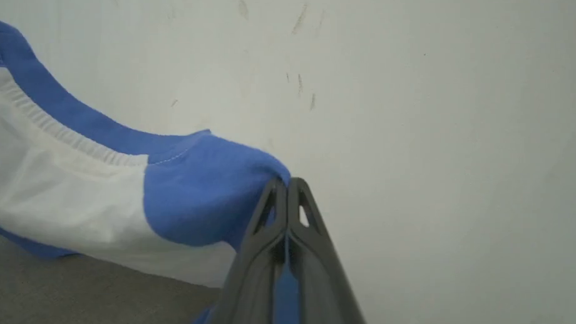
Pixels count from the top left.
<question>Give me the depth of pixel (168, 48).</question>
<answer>33.1 centimetres</answer>
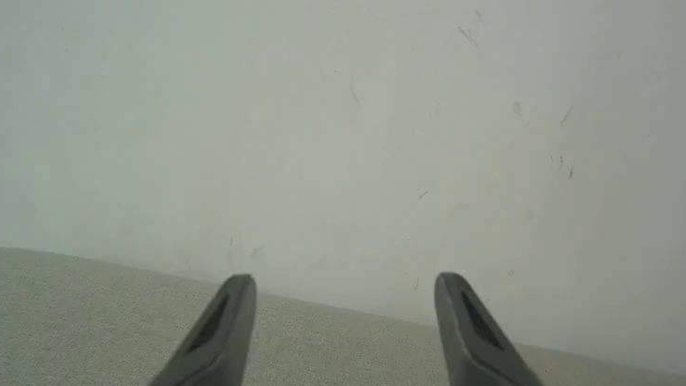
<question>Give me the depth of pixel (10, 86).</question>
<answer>56.6 centimetres</answer>
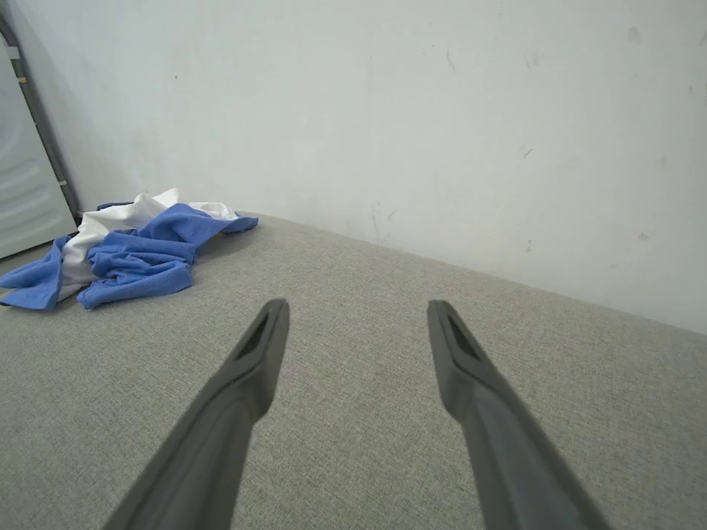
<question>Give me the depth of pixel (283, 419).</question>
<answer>24.2 centimetres</answer>
